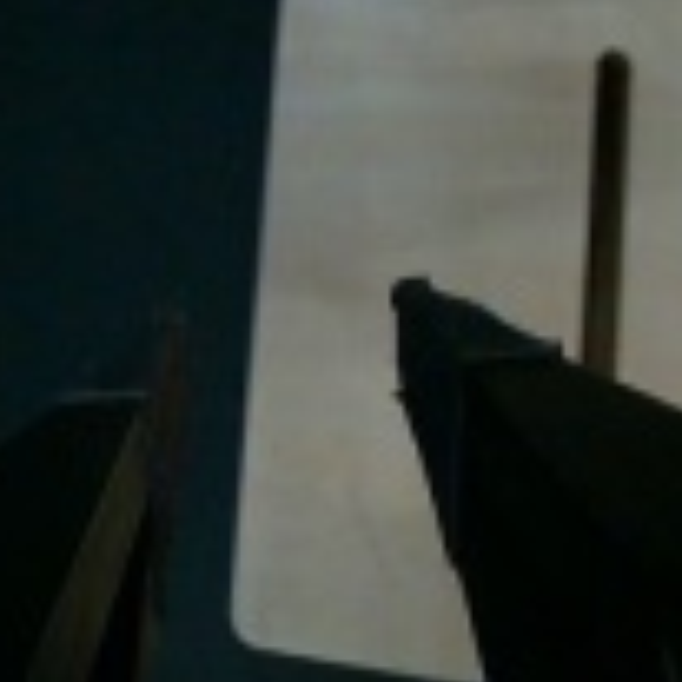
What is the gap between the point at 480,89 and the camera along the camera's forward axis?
22.9 centimetres

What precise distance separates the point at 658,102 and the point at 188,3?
0.533 feet

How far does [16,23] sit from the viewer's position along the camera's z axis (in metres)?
0.330

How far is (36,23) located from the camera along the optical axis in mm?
330

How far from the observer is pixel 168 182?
332 millimetres

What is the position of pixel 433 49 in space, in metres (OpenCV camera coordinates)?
(0.021, -0.049, 0.229)

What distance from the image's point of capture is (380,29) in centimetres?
23.0

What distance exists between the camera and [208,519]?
1.094ft

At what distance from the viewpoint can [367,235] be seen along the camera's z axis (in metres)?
0.230

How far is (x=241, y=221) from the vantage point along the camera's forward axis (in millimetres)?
332

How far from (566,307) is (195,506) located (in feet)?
0.486

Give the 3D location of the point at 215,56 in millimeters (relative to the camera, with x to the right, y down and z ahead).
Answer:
(-41, -69, 331)

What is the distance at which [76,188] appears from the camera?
33.2 cm

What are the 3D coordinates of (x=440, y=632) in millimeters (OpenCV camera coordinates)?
(21, 46, 231)
